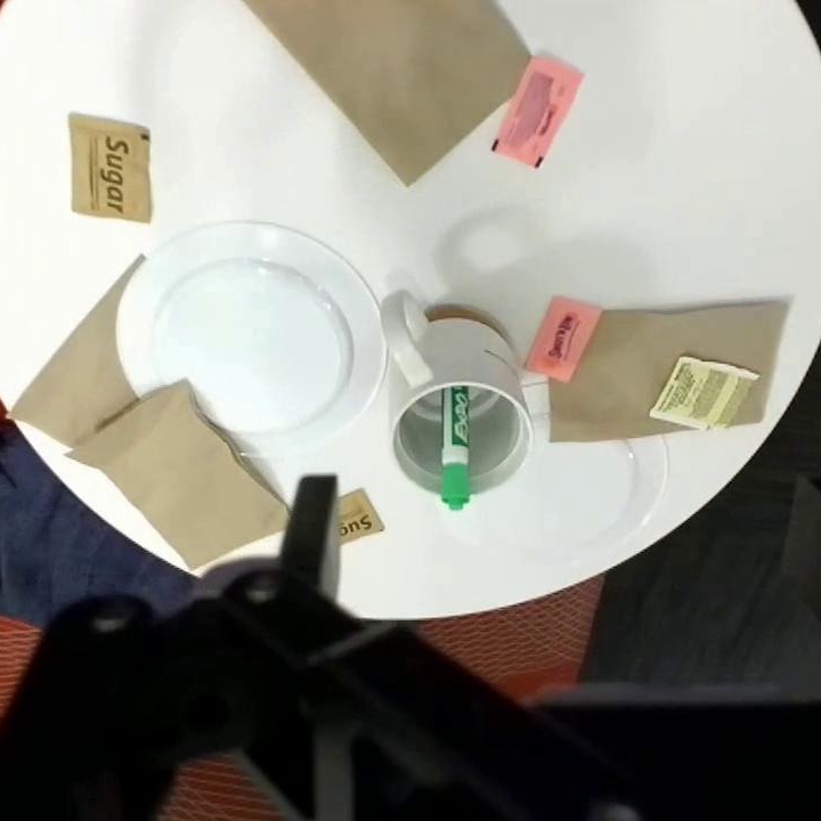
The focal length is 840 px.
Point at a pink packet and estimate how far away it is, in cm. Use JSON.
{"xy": [542, 100], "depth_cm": 50.9}
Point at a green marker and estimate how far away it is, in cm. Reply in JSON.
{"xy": [456, 482], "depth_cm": 51.7}
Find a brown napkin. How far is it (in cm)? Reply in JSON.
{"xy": [415, 61], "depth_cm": 49.3}
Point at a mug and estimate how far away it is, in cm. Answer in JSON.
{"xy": [450, 351], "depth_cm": 51.6}
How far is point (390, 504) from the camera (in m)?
0.674
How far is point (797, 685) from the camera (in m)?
1.950
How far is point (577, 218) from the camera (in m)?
0.550
